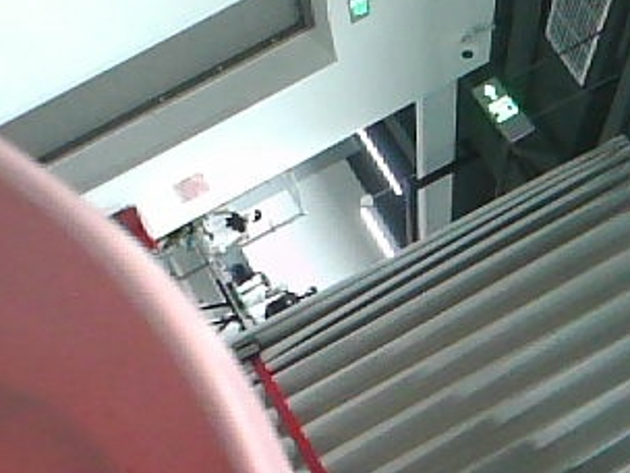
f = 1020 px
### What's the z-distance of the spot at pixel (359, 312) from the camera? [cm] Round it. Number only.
395

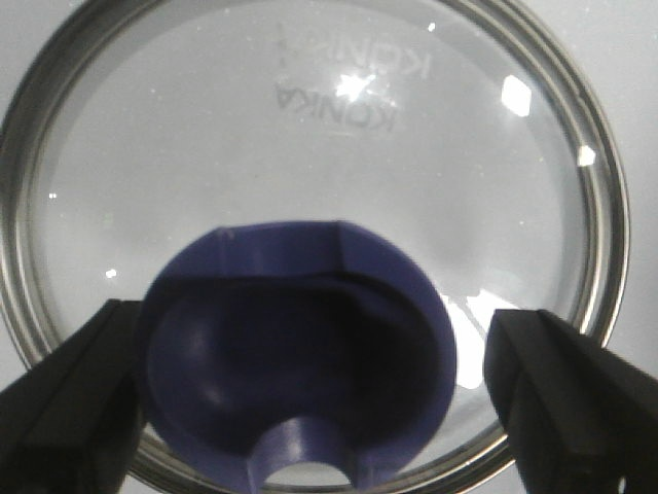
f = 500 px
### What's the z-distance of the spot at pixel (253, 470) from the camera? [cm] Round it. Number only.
10

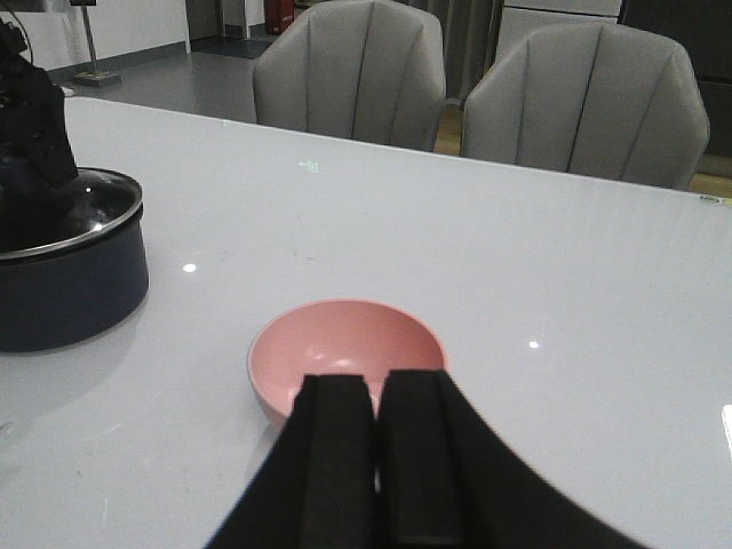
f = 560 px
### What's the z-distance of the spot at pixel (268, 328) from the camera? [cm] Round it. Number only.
40

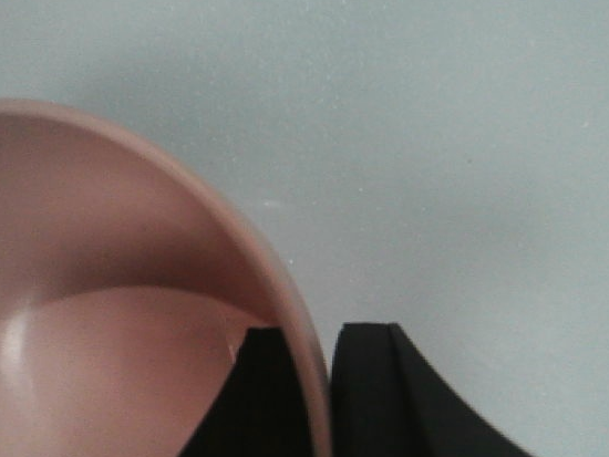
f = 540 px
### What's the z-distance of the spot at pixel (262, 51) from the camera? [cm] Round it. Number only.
21

